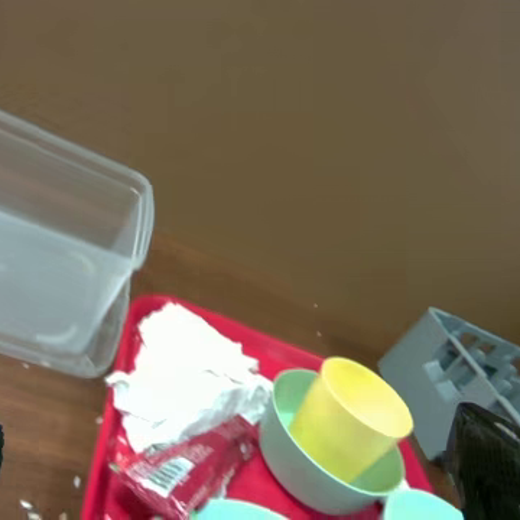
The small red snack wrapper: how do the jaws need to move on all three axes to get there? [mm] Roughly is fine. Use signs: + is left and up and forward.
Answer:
[+30, -168, +124]
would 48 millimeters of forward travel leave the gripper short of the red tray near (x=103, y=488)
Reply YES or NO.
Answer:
YES.
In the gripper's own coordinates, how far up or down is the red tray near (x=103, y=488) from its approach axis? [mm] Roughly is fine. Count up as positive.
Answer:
-169
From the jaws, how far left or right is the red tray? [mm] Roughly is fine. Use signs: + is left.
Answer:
+70
